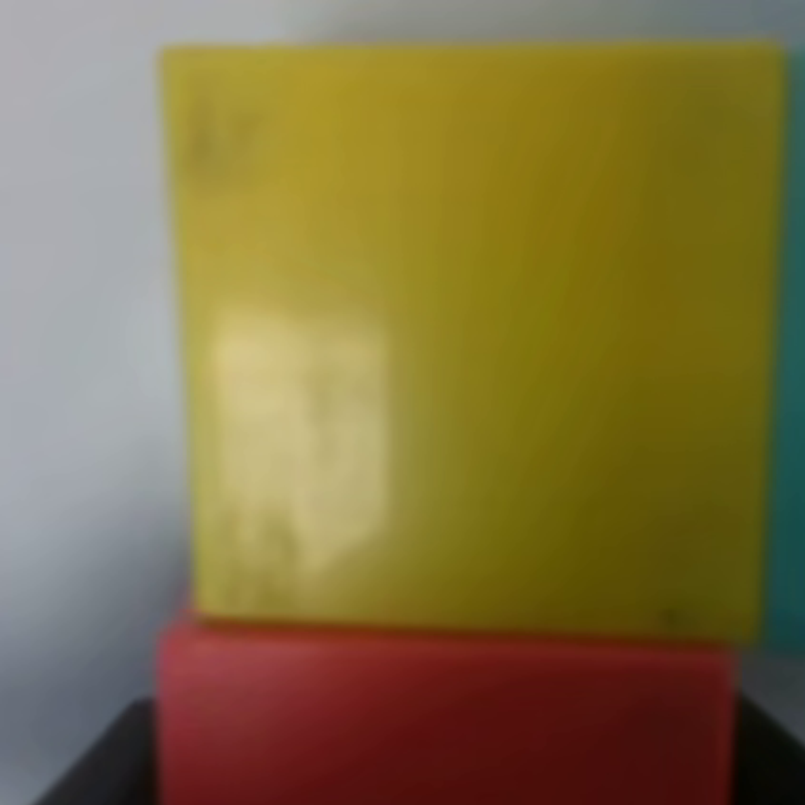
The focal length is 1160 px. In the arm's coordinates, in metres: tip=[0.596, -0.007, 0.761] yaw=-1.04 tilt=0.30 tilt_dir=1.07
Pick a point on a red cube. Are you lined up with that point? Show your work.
Red cube: pixel (444, 771)
Where the gripper would land: (404, 746)
Offset right in the image ≈ 0.006 m
Offset up in the image ≈ 0.008 m (as if seen from straight overhead; perspective puts the point's pixel below the landing spot)
Image right, in the arm's axes = (cos(yaw), sin(yaw)) = (cos(-1.04), sin(-1.04)) = (0.506, -0.862)
Image up, in the arm's axes = (-sin(yaw), cos(yaw)) = (0.862, 0.506)
Move = offset right × image right + offset up × image up = 0.006 × (0.506, -0.862) + 0.008 × (0.862, 0.506) = (0.010, -0.001) m
New position = tip + move = (0.596, -0.007) + (0.010, -0.001) = (0.606, -0.008) m
Distance to move = √(0.010² + (-0.001)²) = 0.010 m
Lined up (within 0.02 m)? 0.010 < 0.02, so yes
